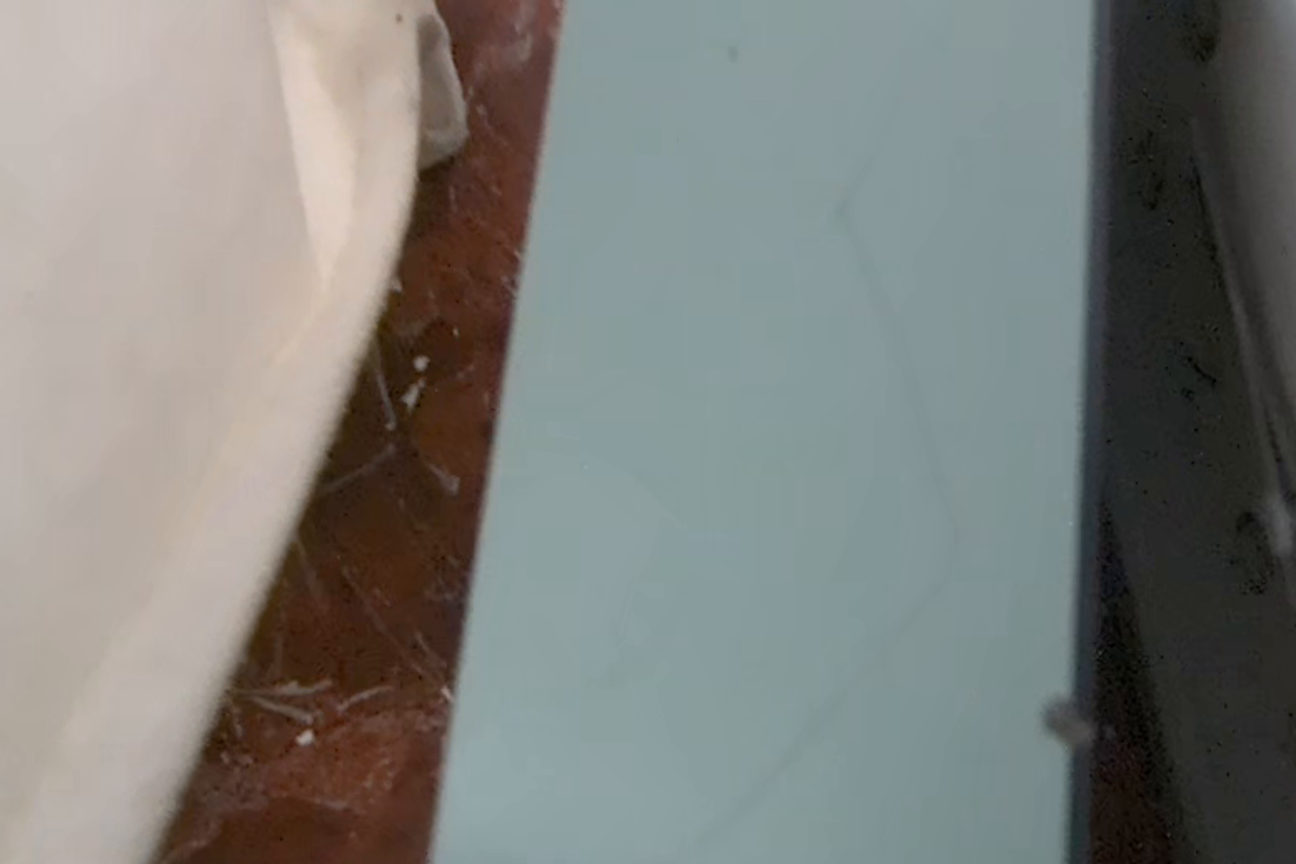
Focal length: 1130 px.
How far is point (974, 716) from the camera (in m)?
0.070
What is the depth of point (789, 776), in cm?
7.2
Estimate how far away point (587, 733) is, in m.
0.075
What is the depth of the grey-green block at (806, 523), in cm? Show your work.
Actual size ≈ 4.1 cm
Opposite edges: (484, 510), (1083, 535)
Size in the image = √((1083 - 484)² + (535 - 510)²) = 600 px
Depth = focal length · actual size / size in the image = 1130 · 4.1 / 600 = 7.7 cm
